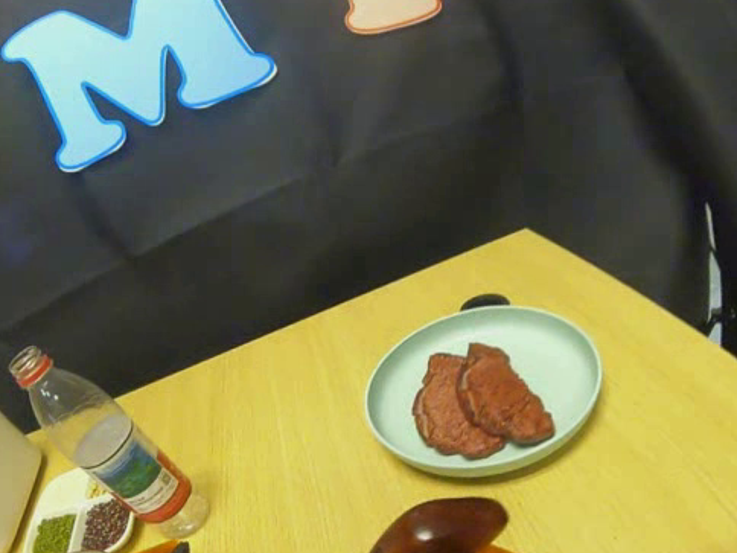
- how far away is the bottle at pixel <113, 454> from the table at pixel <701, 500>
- 16.5 inches.
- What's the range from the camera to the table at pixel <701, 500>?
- 9.1 inches.
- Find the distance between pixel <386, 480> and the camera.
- 13.8 inches.
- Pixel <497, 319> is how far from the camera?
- 17.8 inches.
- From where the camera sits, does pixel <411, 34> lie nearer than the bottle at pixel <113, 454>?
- No.
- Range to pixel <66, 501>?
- 16.3 inches.
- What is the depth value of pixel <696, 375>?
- 12.9 inches.
